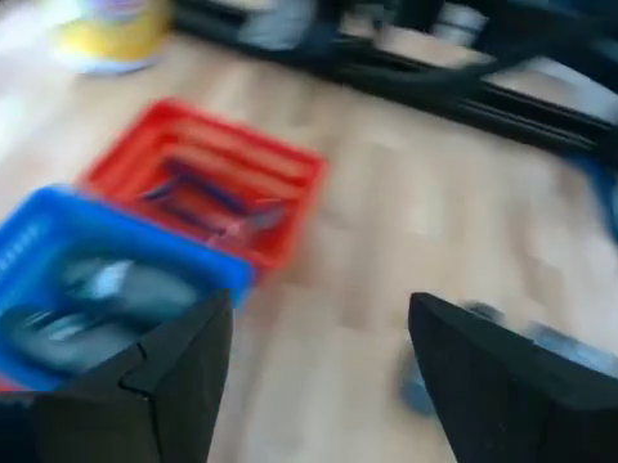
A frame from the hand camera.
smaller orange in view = No.
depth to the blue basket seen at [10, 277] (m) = 0.256
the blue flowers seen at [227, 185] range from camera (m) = Not in this picture.
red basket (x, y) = [210, 174]
